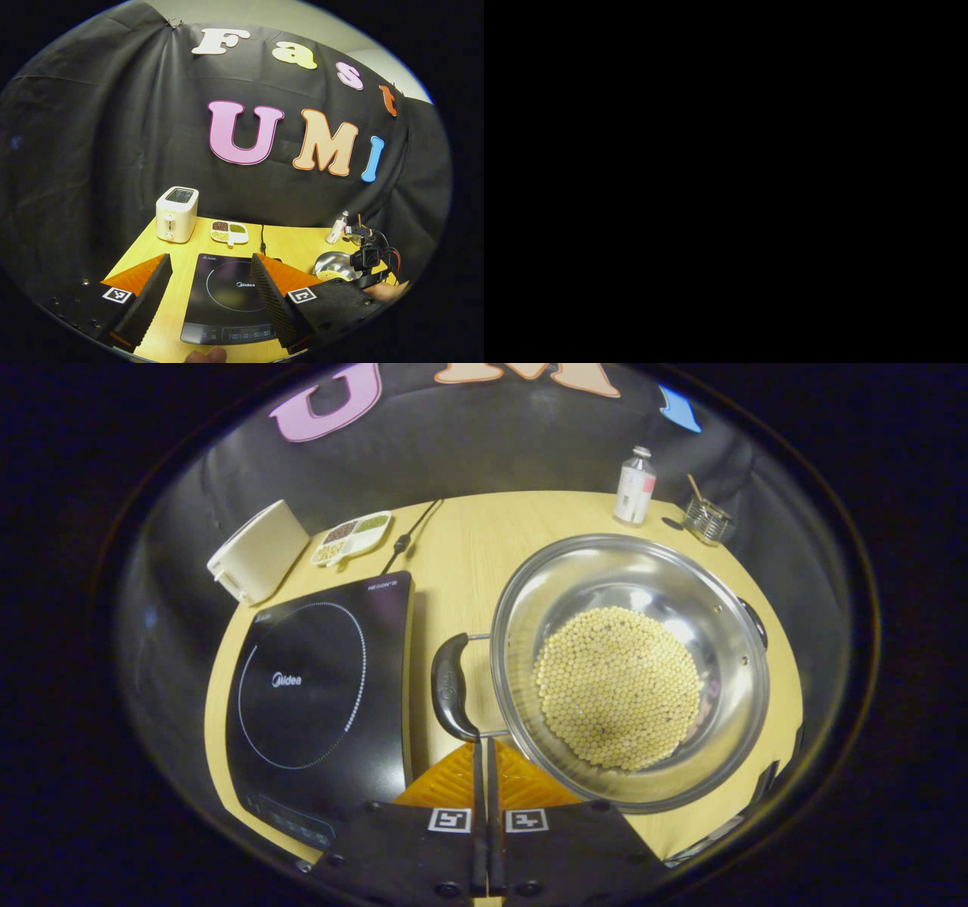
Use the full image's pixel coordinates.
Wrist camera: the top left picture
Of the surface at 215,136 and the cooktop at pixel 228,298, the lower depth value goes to the cooktop at pixel 228,298.
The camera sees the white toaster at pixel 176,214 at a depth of four hundred thirty-nine millimetres.
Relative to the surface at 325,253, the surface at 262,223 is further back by three hundred twenty-five millimetres.
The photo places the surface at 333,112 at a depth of six hundred millimetres.
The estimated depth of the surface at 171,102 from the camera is five hundred sixty-nine millimetres.
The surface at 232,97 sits five hundred eighty millimetres from the camera.
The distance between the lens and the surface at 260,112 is five hundred ninety-five millimetres.
